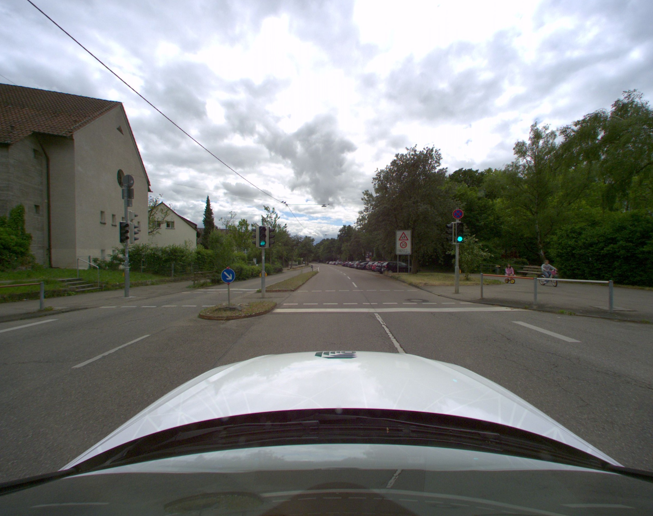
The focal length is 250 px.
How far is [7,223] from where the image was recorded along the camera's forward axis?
13.4 meters

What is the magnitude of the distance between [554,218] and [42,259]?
38.2 meters

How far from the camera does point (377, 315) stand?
6823mm

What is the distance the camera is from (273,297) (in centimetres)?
1087

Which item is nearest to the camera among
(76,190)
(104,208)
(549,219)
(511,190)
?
(76,190)

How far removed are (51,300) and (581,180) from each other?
38.9m

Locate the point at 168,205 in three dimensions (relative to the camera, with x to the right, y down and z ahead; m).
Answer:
(-24.23, -7.96, 39.15)

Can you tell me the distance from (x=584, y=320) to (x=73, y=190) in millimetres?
25292

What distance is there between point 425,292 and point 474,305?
3449 mm

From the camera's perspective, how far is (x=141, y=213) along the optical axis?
86.0ft

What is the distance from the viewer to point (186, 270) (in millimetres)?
19608

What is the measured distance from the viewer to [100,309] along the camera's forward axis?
8.53m

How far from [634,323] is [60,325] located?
1408 centimetres

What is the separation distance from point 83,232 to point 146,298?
10.9 meters

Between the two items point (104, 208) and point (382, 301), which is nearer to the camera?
point (382, 301)

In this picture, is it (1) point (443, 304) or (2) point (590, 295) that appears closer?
(1) point (443, 304)

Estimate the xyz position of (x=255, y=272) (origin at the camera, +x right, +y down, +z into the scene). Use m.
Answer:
(-6.75, 1.39, 24.13)

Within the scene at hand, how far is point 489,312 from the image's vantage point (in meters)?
7.11

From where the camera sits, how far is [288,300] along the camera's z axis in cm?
968

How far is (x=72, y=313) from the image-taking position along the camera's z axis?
7.93 metres

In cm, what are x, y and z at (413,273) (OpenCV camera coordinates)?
(758, 132, 2149)

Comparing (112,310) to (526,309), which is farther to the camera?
(112,310)

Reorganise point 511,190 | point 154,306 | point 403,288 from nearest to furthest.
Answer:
point 154,306
point 403,288
point 511,190
